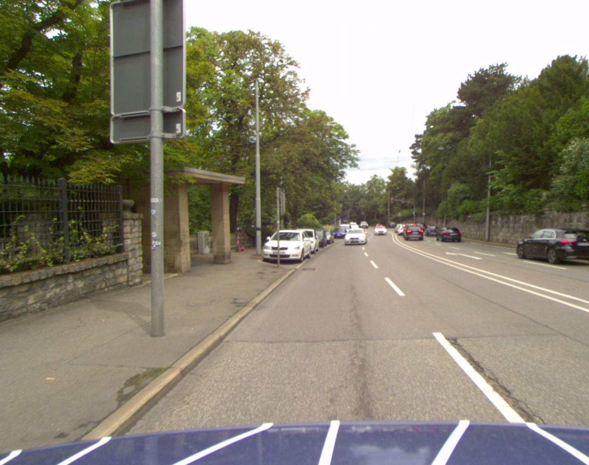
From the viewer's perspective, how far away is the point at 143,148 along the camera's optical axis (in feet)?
17.6

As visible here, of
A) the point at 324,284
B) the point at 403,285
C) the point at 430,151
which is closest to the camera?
the point at 324,284

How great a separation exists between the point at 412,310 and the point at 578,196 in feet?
49.8

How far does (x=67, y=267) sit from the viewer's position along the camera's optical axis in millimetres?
7626

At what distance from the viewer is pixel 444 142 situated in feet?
187

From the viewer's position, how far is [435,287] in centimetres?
1134

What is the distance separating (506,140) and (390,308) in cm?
2424

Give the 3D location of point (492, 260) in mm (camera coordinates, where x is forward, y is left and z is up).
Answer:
(19339, -10654, -1514)

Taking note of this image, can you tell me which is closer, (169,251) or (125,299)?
(125,299)

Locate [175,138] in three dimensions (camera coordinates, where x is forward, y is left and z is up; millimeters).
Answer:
(5297, 1536, 1257)

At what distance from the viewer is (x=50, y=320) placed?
690 cm

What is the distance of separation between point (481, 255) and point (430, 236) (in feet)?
80.5

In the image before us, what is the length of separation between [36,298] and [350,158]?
22.4 m

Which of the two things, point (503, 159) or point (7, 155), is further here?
point (503, 159)

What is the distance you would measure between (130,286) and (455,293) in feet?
27.3

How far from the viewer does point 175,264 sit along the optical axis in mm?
12217

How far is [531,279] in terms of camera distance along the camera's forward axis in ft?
39.8

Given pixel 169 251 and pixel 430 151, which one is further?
pixel 430 151

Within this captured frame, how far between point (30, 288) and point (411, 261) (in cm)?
1730

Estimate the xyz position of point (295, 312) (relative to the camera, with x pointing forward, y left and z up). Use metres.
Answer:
(7.71, -0.06, -1.60)

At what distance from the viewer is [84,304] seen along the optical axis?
7840 mm

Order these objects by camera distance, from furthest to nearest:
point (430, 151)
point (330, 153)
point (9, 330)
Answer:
point (430, 151) → point (330, 153) → point (9, 330)

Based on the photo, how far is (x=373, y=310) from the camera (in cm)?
839
